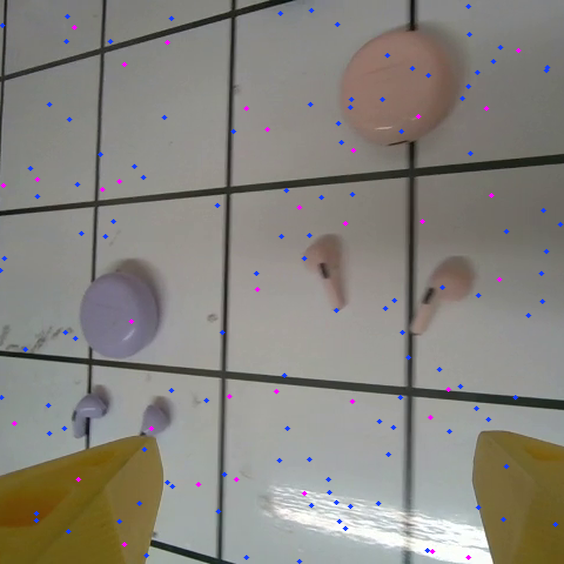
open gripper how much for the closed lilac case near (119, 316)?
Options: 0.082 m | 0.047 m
0.047 m
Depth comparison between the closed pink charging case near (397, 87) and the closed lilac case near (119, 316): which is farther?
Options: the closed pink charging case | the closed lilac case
the closed lilac case
